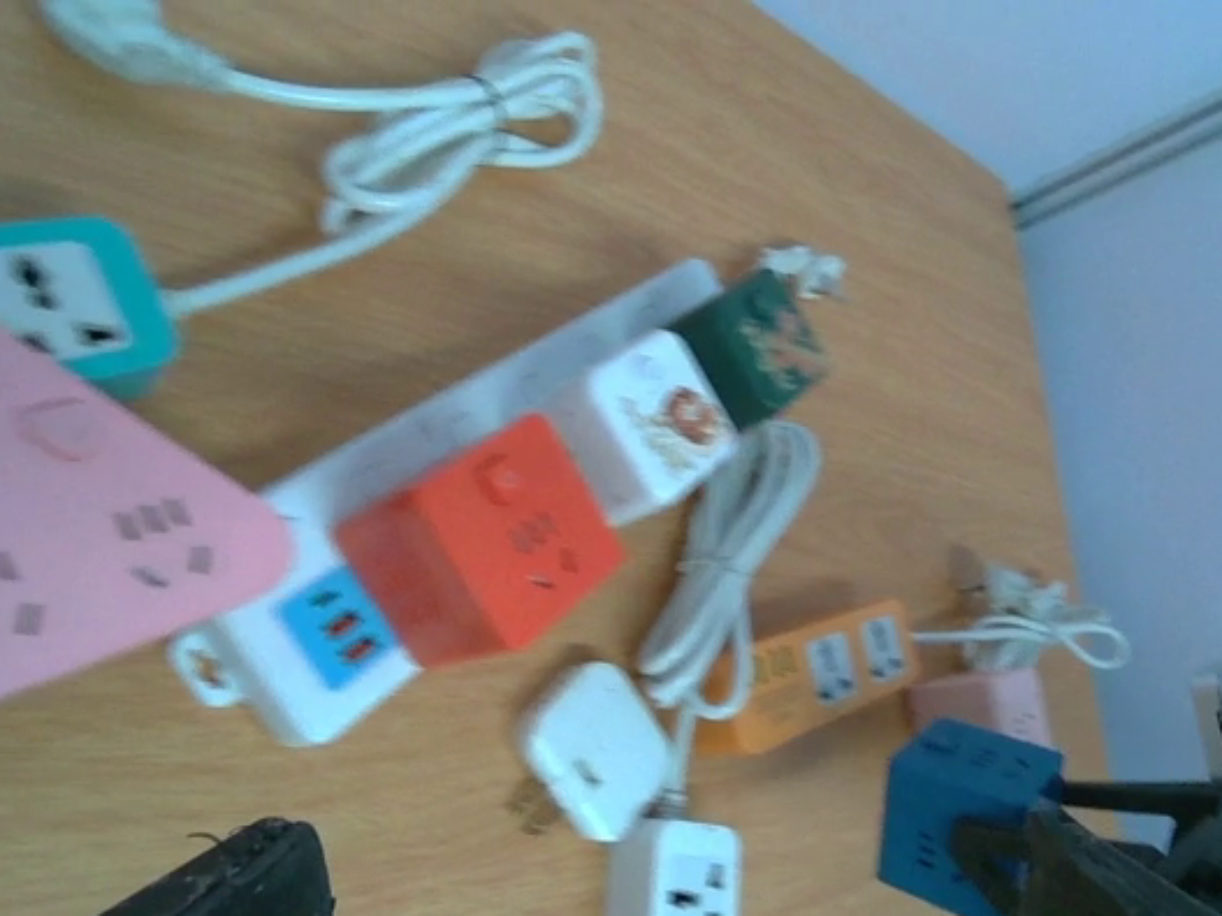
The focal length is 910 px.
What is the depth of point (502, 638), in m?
0.271
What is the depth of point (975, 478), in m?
0.676
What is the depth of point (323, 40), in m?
0.373
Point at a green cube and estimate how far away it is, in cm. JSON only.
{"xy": [752, 342], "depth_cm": 38.1}
